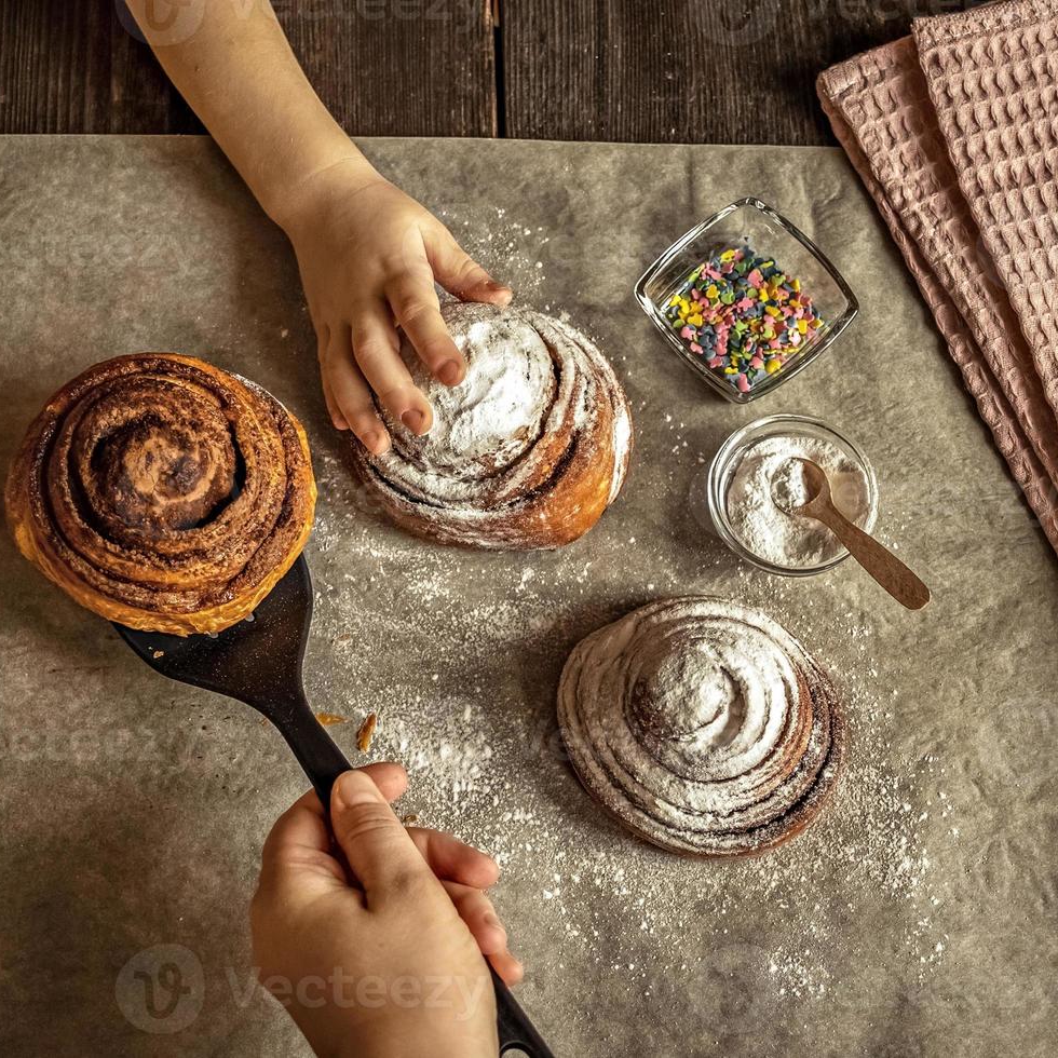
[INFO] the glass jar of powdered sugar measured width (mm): 65
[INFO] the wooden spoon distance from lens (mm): 544
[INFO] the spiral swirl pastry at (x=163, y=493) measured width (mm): 101
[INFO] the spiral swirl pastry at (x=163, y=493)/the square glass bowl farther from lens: square glass bowl
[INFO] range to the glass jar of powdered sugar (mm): 565
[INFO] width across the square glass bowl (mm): 81
